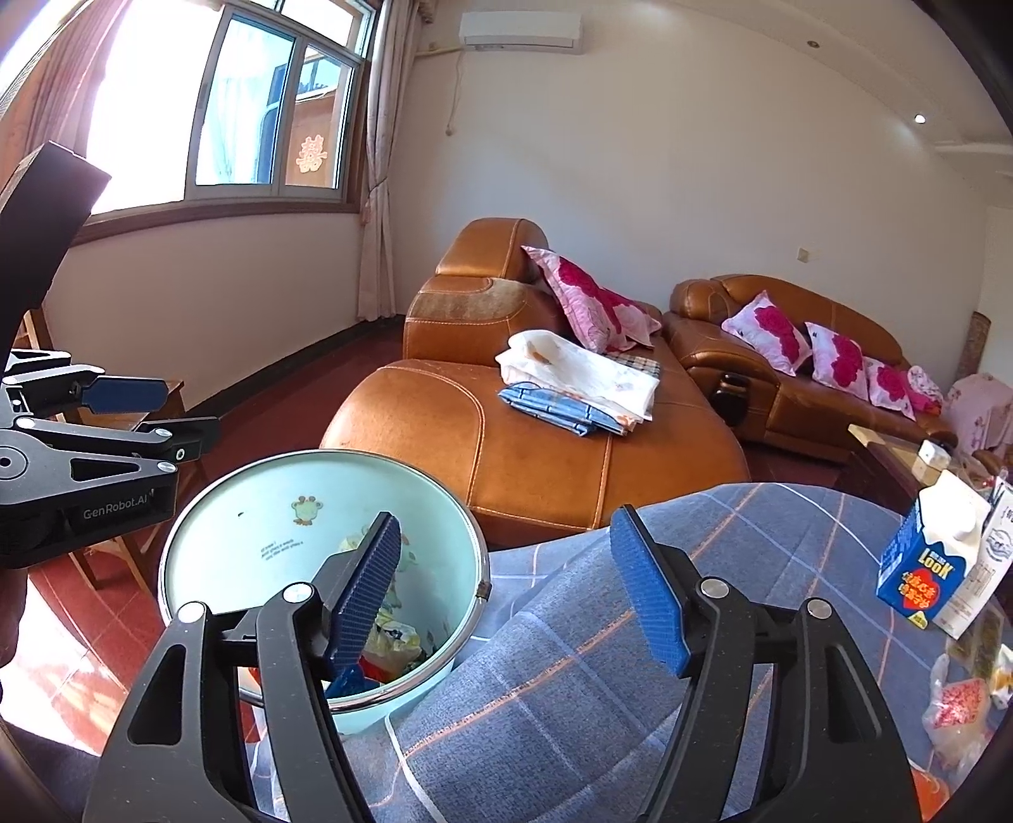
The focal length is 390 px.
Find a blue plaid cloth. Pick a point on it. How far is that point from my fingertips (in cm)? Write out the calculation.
Where the fingertips would meet: pixel (504, 523), depth ≈ 12.9 cm
Blue plaid cloth: pixel (529, 398), depth ≈ 87.0 cm
Ahead = object depth − fingertip depth = 87.0 − 12.9 = 74.1 cm
Right of the fingertips ≈ 6.2 cm
Down from the fingertips ≈ -7.4 cm
Distance = √(ahead² + right² + down²) = √(74.1² + 6.2² + (-7.4)²) = 74.7 cm
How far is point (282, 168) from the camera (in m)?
1.422
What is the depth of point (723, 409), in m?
1.575
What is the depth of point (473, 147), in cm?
214.8
